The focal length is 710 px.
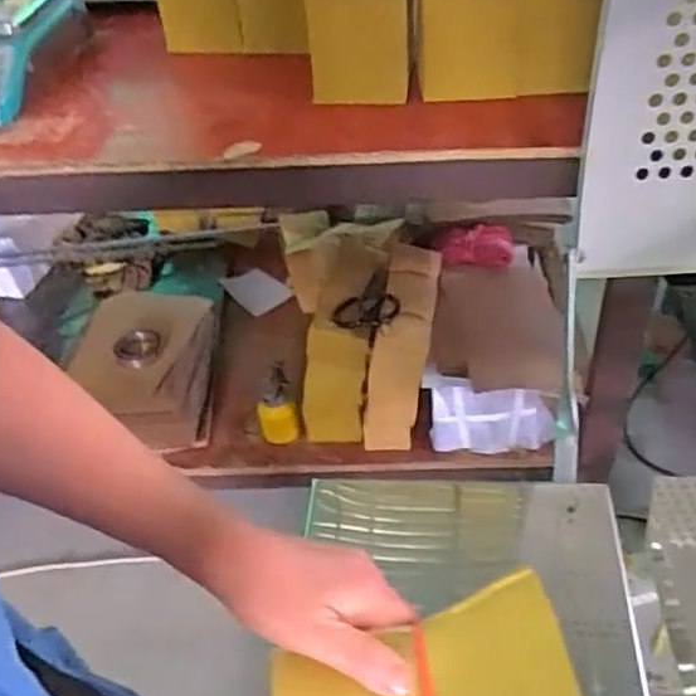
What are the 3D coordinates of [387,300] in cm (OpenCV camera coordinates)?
(6.3, -6.9, 107.4)

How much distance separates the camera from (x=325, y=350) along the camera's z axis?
1.088m

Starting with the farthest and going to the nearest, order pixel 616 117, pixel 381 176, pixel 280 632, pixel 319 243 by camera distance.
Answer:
1. pixel 319 243
2. pixel 381 176
3. pixel 616 117
4. pixel 280 632

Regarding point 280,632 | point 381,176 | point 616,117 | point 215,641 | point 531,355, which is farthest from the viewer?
point 215,641

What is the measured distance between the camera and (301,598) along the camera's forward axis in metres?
0.368

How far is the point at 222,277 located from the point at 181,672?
0.792 m

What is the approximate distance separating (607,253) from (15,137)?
0.684m

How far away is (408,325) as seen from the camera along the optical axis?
104.5cm

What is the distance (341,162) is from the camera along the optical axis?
822mm

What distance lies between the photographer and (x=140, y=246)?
1.560 m

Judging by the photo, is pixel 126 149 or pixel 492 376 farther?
pixel 492 376

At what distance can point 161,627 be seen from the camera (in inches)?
46.41

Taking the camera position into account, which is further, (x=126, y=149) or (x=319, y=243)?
(x=319, y=243)

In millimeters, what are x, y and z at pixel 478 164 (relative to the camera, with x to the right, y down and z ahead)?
(149, -203, 800)

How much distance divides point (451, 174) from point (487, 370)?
33.4 cm

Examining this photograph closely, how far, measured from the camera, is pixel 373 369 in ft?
3.482

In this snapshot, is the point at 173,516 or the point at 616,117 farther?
the point at 616,117

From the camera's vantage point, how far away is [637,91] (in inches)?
23.39

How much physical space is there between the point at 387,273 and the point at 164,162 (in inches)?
17.93

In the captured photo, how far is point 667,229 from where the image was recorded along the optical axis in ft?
2.176

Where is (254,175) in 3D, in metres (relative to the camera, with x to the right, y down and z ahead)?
(-0.100, -0.190, 0.818)

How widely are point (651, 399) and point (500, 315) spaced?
2.372 ft

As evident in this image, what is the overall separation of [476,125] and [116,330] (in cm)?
76.6
